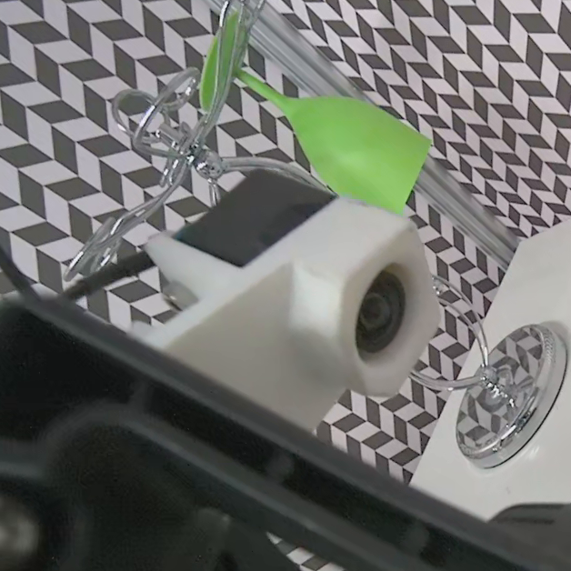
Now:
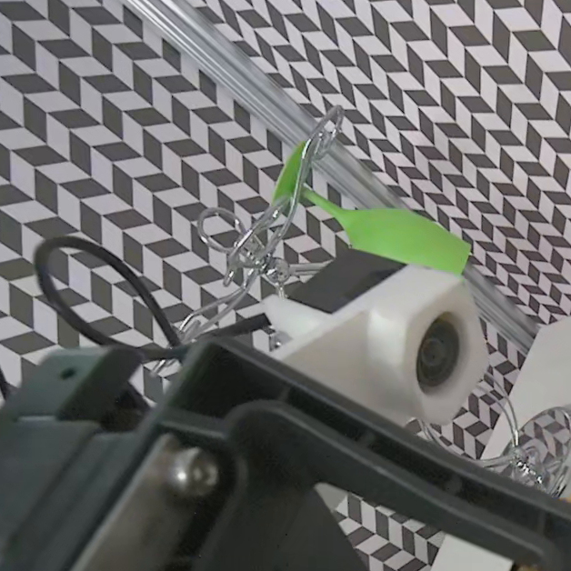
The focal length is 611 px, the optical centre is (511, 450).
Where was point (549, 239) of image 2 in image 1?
[525, 138]
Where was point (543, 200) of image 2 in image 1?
[516, 91]
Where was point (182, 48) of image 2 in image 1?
out of view
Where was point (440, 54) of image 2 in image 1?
out of view
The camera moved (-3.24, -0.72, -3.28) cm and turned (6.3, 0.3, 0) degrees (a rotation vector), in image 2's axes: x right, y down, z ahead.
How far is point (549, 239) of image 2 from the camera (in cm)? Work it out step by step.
Same point in image 1: (525, 138)
Lens distortion: small, but non-square pixels can throw off triangulation
Estimated depth ≈ 68.8 cm
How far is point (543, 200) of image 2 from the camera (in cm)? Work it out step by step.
Same point in image 1: (516, 91)
Lens distortion: small, but non-square pixels can throw off triangulation
Estimated depth ≈ 64.6 cm
